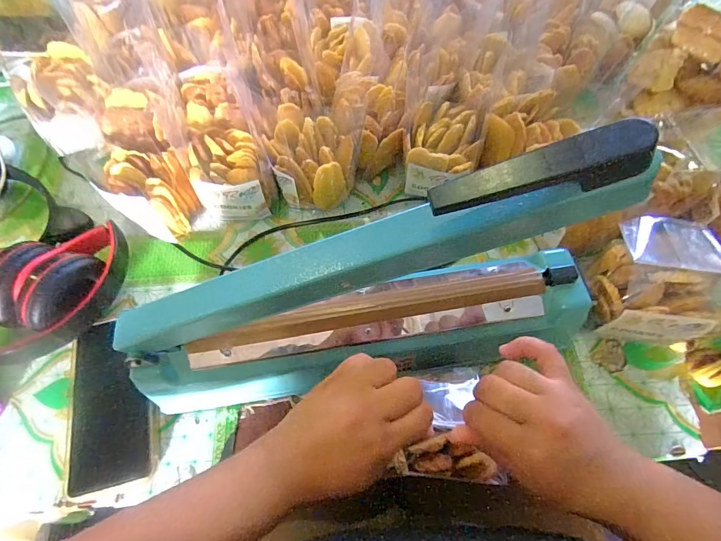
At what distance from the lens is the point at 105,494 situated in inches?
14.24

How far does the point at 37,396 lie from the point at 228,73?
0.40 metres

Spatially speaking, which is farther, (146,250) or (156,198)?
(146,250)

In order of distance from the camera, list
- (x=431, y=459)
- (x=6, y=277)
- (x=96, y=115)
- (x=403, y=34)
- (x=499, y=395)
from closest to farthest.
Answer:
(x=499, y=395) → (x=431, y=459) → (x=6, y=277) → (x=96, y=115) → (x=403, y=34)

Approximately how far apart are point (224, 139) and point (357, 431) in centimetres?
34.7

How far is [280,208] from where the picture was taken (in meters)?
0.48

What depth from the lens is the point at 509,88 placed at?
0.45m

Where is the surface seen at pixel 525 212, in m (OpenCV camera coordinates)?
(0.094, -0.033, 0.229)

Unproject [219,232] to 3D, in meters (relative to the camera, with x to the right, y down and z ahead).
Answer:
(-0.171, -0.046, 0.487)

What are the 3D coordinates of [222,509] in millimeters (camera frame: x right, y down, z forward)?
(-81, 139, 233)

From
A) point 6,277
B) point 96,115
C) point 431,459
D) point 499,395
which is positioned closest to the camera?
point 499,395

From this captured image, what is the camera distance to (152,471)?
0.36 m

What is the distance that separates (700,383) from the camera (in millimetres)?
377

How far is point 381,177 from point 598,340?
300mm

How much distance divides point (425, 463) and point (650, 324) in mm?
224

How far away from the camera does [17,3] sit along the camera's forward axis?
2.298 feet

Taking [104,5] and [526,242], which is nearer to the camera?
[526,242]

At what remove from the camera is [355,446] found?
0.24 m

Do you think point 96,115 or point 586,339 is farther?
point 96,115

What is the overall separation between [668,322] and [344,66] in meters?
0.42

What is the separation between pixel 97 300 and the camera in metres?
0.42

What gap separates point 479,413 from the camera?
9.91 inches

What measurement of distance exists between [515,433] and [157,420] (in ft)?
1.06
